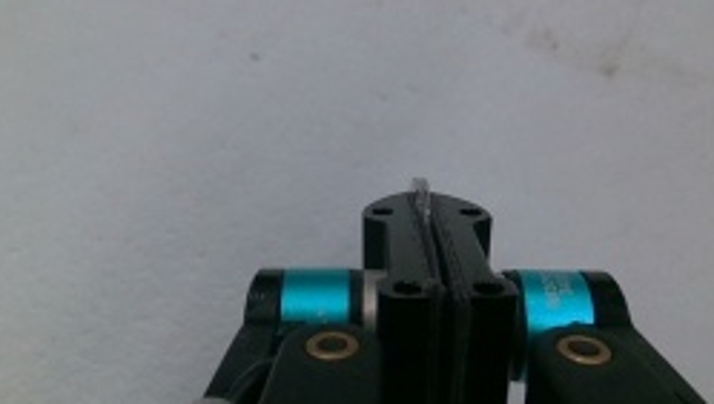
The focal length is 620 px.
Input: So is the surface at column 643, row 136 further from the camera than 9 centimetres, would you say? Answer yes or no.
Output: yes
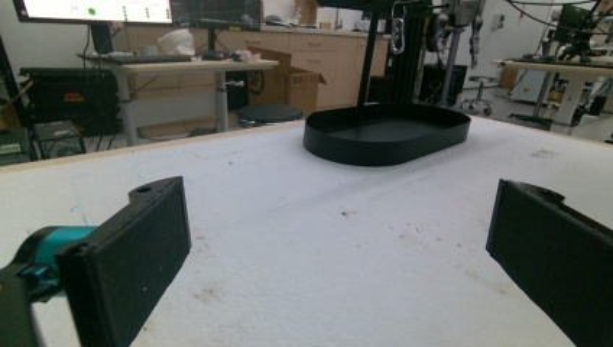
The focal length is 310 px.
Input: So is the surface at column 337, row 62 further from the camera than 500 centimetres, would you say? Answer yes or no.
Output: no
